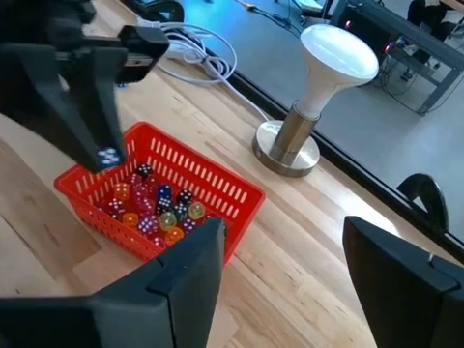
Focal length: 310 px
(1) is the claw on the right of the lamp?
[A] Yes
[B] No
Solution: B
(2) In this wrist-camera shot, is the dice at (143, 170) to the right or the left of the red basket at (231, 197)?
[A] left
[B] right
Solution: A
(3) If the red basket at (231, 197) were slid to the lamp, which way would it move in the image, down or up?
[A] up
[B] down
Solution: A
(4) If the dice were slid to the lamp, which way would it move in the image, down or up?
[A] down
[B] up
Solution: B
